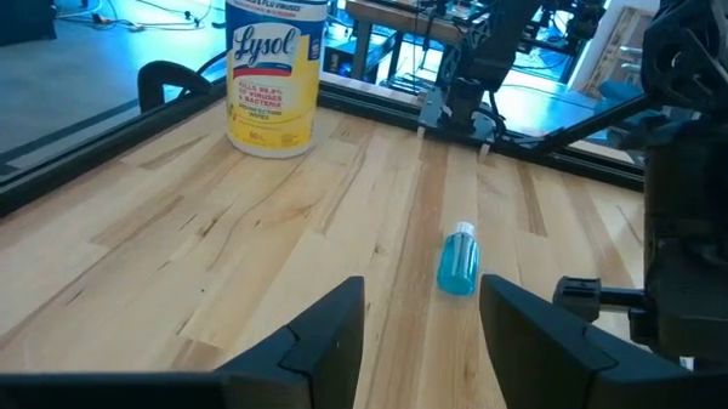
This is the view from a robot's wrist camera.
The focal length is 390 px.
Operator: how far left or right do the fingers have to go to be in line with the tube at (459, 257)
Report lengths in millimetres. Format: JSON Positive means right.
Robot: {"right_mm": 53}
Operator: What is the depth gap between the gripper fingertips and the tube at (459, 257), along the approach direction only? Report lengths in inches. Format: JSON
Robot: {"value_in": 9.5}
